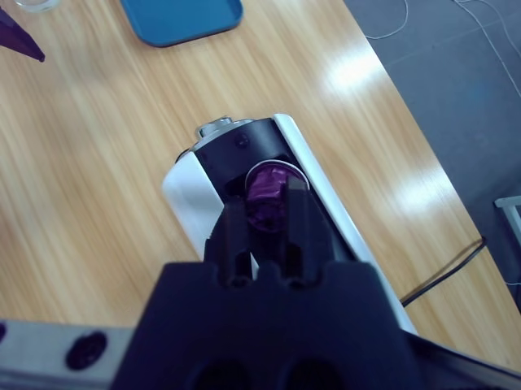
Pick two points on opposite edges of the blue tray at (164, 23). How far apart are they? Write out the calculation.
Actual size ≈ 15.5 cm
Edge pixels: (130, 23), (238, 23)
Size in the image = 238 − 130 = 108 px
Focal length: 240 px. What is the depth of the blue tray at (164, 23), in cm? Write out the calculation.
Depth = focal length × actual size ÷ size in the image = 240 × 15.5 ÷ 108 = 34.4 cm
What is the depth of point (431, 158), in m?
0.421
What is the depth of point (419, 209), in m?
0.403
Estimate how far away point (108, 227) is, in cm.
30.4
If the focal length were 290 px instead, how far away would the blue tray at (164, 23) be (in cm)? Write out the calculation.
Depth = focal length × actual size ÷ size in the image = 290 × 15.5 ÷ 108 = 41.6 cm
